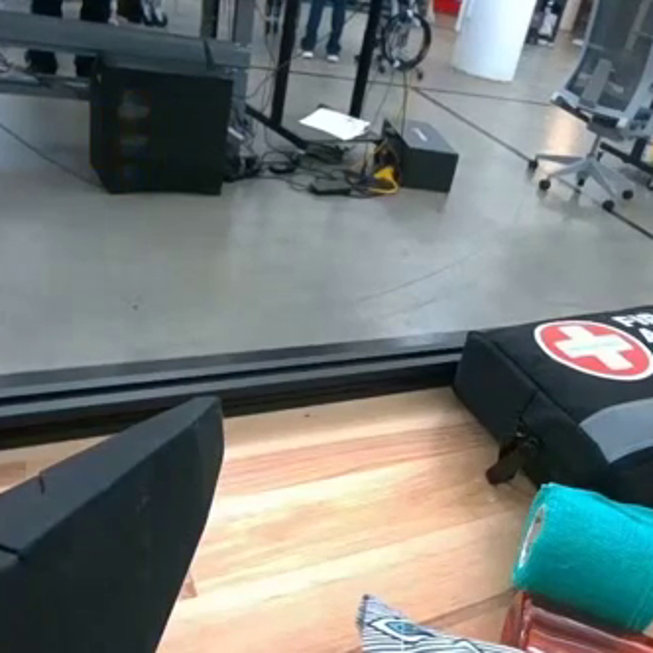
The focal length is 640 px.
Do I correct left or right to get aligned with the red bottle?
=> Should be right.
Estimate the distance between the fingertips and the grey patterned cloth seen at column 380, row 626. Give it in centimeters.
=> Around 12.0 centimeters, I'd say.
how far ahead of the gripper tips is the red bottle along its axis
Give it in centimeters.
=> 8.9 centimeters along the approach axis.
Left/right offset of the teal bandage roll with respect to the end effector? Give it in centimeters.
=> It's 6.8 centimeters right.
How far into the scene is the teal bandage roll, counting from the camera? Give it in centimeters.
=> Around 25.0 centimeters.
